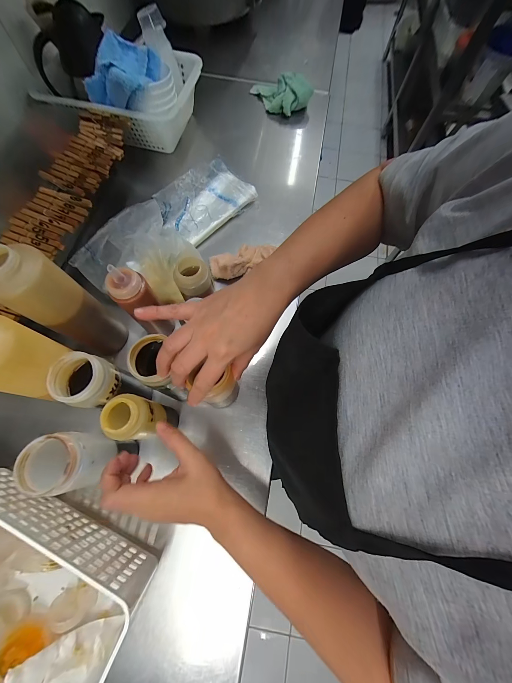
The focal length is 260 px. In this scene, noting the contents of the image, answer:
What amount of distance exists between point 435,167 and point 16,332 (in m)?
0.409

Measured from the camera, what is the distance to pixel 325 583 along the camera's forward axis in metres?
0.232

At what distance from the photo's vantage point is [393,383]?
0.165 m

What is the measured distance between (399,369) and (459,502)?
0.073 m

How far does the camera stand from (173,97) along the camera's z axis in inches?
21.29

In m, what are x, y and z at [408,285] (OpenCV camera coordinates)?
(0.106, -0.039, 0.177)

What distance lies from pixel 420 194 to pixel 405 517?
0.249 meters

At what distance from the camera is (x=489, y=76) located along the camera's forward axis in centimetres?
105.0

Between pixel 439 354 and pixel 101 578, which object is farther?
pixel 101 578

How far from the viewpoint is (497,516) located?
0.382 feet

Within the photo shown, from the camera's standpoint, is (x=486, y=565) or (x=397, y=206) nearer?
(x=486, y=565)

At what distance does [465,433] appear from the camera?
13.5 centimetres

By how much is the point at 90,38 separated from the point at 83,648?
95.1cm

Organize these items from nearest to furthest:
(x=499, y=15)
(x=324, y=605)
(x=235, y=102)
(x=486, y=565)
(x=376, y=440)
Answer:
(x=486, y=565), (x=376, y=440), (x=324, y=605), (x=235, y=102), (x=499, y=15)

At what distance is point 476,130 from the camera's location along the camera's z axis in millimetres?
196

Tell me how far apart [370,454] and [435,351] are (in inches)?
2.91

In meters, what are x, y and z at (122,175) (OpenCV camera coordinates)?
(-0.312, -0.388, 0.597)

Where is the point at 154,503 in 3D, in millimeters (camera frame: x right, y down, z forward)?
(-91, 145, 229)

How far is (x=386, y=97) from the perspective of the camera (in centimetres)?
195.6

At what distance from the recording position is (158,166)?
0.643m

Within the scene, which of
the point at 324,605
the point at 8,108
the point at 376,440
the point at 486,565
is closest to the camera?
the point at 486,565

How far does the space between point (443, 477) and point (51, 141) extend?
70.4 centimetres

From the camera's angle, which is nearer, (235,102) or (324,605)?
(324,605)
